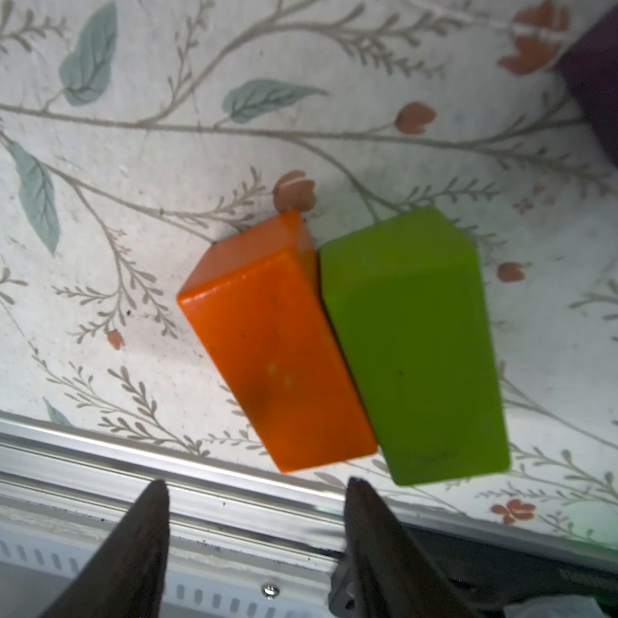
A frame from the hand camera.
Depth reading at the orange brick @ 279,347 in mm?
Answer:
80
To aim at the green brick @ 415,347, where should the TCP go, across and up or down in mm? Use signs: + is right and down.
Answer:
(32, -46)
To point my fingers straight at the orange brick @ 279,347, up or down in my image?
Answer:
up
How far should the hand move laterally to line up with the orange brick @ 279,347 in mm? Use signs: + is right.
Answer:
3
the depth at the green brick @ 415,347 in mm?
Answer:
75
